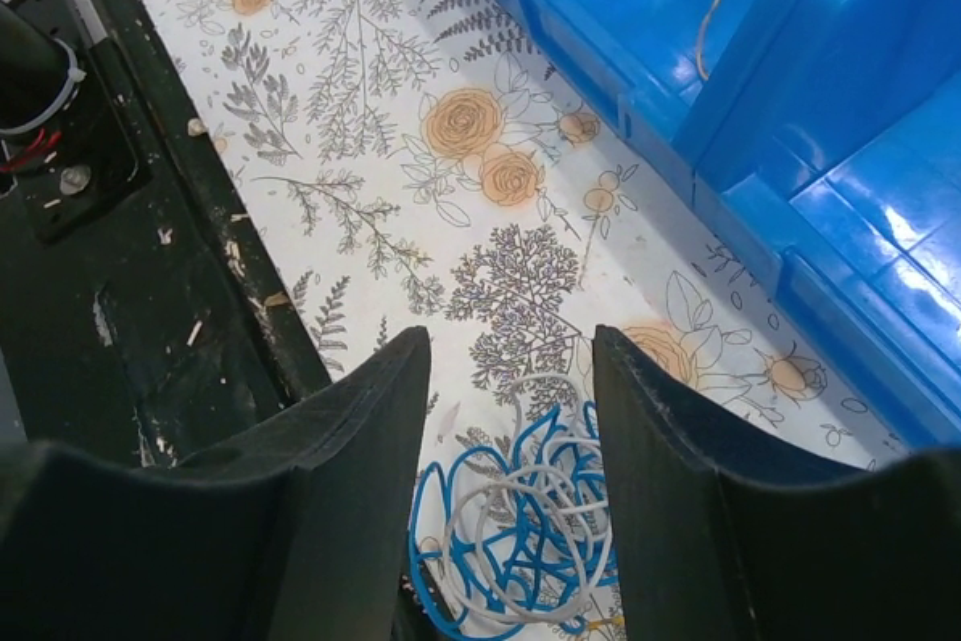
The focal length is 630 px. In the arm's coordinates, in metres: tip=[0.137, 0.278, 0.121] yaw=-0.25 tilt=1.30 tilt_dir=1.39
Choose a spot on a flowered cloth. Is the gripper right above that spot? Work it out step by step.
Flowered cloth: at (371, 158)
Going straight down, the gripper lands at: (578, 419)
Error right in the picture: about -0.098 m
Error up in the picture: about 0.129 m
Picture right, in the arm's axes = (cos(yaw), sin(yaw)) = (cos(-0.25), sin(-0.25)) = (0.969, -0.247)
Picture up, in the arm's axes = (-sin(yaw), cos(yaw)) = (0.247, 0.969)
Move = error right * picture right + error up * picture up = -0.098 * (0.969, -0.247) + 0.129 * (0.247, 0.969) = (-0.063, 0.149) m
New position = tip + move = (0.137, 0.278) + (-0.063, 0.149) = (0.074, 0.427) m
Distance to move = sqrt((-0.063)^2 + 0.149^2) = 0.162 m
Lined up (within 0.02 m)? 0.162 >= 0.02, so no
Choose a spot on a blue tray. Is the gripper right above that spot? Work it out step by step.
Blue tray: at (757, 78)
Going straight down, the gripper lands at: (578, 419)
Error right in the picture: about 0.068 m
Error up in the picture: about 0.077 m
Picture right, in the arm's axes = (cos(yaw), sin(yaw)) = (cos(-0.25), sin(-0.25)) = (0.969, -0.247)
Picture up, in the arm's axes = (-sin(yaw), cos(yaw)) = (0.247, 0.969)
Move = error right * picture right + error up * picture up = 0.068 * (0.969, -0.247) + 0.077 * (0.247, 0.969) = (0.085, 0.058) m
New position = tip + move = (0.137, 0.278) + (0.085, 0.058) = (0.222, 0.336) m
Distance to move = sqrt(0.085^2 + 0.058^2) = 0.103 m
Lined up (within 0.02 m)? 0.103 >= 0.02, so no
